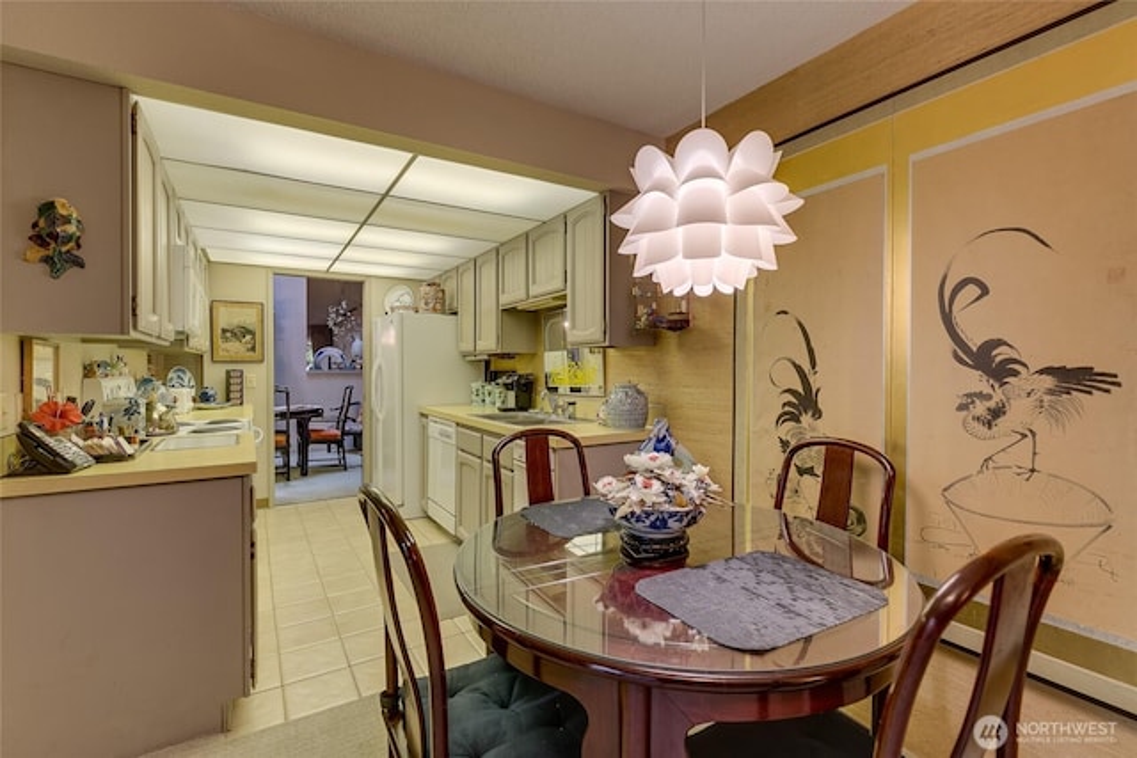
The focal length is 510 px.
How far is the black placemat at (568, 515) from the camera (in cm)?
167.0
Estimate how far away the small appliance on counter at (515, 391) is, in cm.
412.5
